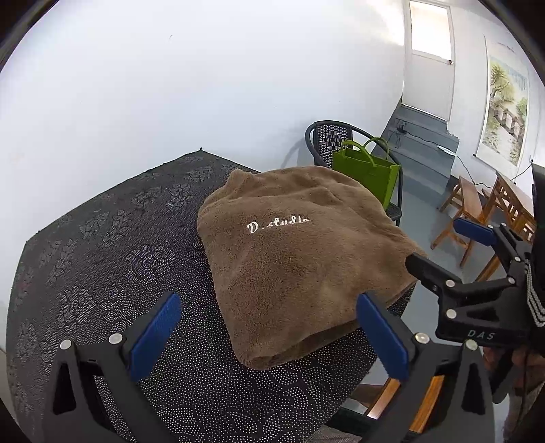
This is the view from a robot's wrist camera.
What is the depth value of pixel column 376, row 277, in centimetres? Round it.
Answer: It's about 18 centimetres away.
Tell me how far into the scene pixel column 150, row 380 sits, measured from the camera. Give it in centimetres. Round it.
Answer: Approximately 14 centimetres.
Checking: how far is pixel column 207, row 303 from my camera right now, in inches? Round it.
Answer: Roughly 9 inches from the viewpoint.
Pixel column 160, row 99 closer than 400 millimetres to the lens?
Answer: no
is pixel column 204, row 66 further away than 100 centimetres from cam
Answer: no
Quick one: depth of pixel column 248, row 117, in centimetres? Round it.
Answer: The depth is 73 centimetres.
